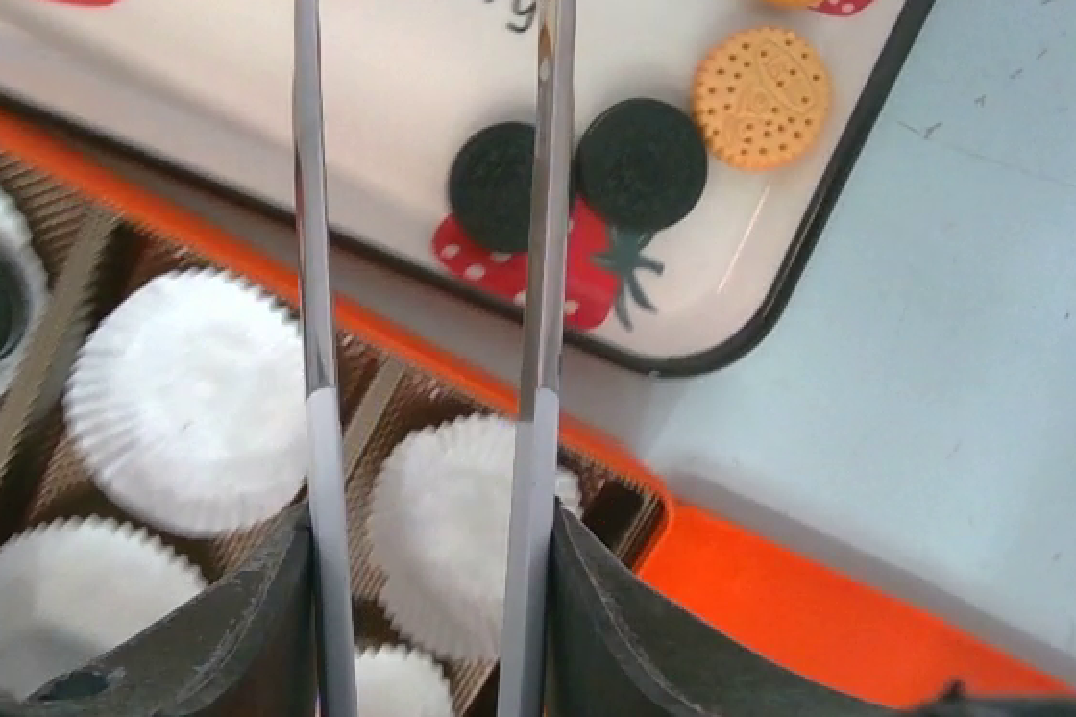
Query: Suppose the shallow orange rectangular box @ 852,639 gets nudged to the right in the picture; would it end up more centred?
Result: No.
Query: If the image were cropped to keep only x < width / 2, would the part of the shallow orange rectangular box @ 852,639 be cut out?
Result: Yes.
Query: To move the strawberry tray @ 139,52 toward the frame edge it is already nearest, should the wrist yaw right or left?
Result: Right.
